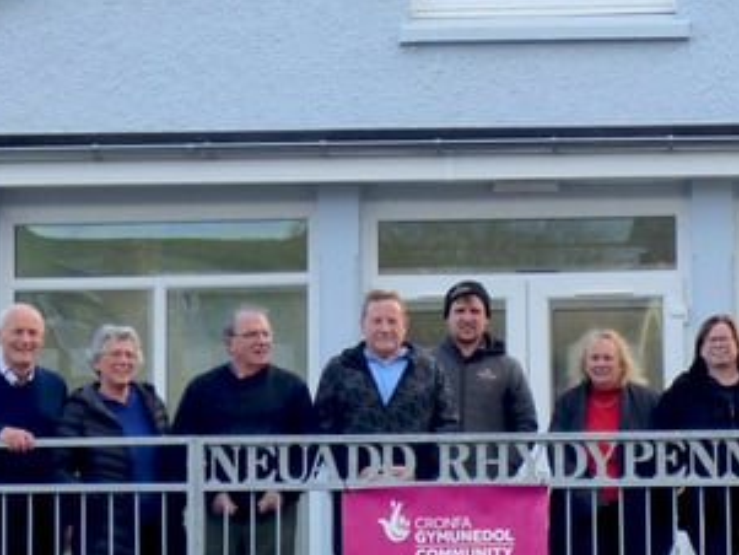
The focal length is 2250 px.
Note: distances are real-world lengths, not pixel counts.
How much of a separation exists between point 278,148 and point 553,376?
2041 millimetres

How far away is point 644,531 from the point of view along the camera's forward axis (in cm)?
892

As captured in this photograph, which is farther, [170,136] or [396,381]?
[170,136]

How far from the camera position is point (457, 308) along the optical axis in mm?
9595

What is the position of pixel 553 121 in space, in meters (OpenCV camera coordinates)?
(1.07, -0.90, 12.99)

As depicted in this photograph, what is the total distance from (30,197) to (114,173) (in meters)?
0.86

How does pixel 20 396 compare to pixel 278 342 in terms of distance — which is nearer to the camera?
pixel 20 396

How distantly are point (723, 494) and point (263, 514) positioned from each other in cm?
185

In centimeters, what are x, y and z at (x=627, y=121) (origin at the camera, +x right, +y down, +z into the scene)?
(149, -90, 1292)

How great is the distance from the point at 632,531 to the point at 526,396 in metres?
0.84

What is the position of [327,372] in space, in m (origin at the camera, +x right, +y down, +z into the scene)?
(-0.17, 0.39, 9.35)

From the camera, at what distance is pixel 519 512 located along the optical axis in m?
8.66

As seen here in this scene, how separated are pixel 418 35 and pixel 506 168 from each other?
140 centimetres

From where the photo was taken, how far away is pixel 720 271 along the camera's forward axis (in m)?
12.4

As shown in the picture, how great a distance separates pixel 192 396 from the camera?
9307 mm

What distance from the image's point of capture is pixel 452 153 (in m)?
12.1

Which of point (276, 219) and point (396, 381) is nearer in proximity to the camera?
point (396, 381)

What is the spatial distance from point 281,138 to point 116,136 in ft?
2.98

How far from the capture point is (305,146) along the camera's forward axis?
12056 mm

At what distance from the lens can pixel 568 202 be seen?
1261cm

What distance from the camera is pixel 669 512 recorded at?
29.0 feet
